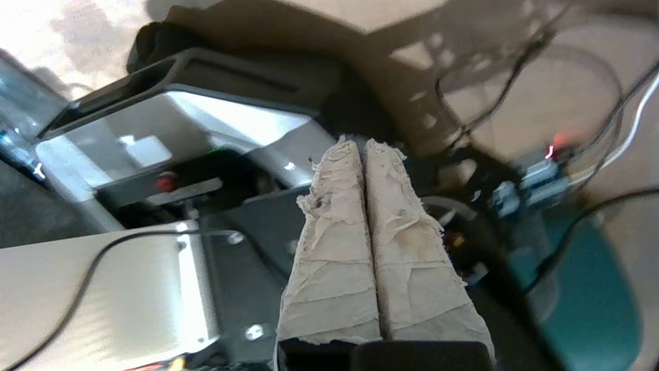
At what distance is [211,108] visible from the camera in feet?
1.330

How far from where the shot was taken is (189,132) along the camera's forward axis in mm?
432

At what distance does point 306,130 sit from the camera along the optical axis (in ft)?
1.384

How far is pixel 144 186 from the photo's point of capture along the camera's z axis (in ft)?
1.660

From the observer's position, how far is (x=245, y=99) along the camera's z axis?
40.0 cm

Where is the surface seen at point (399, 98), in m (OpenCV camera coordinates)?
(0.115, -0.145, 0.647)

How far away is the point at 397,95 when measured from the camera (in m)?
0.642

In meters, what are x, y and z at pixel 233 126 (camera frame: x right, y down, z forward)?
(-0.105, -0.064, 0.423)

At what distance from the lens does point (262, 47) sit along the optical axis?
0.590m

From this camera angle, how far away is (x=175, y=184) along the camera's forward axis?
1.623 ft

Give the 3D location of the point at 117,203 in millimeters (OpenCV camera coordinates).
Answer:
(-294, 25, 536)

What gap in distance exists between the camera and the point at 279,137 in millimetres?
432
